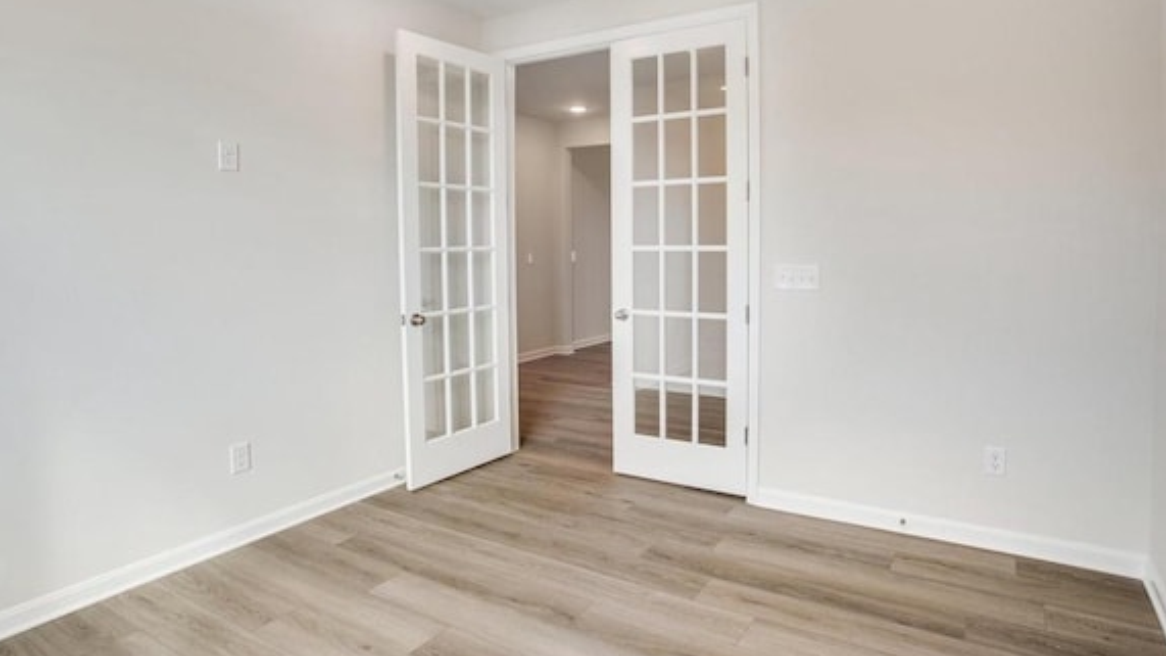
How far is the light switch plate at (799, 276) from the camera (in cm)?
318.4
